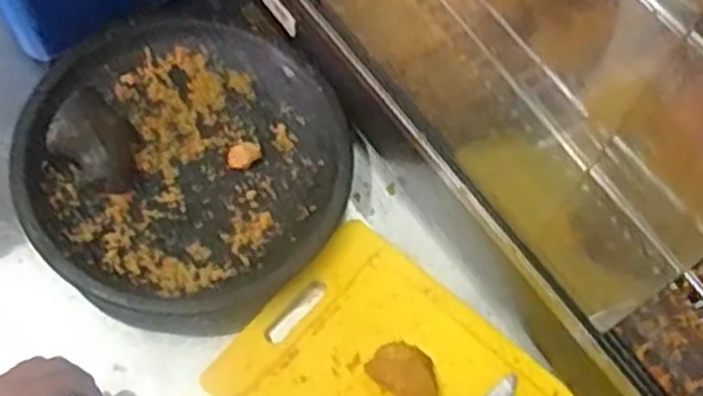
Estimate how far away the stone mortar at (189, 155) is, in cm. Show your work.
Edges: (9, 175), (354, 175)
True span ≈ 35.9 cm
Apparent span = 354 - 9 = 345 px
Focal length ≈ 820 px
Distance = focal length × true span / apparent span = 820 × 35.9 / 345 = 85.3 cm
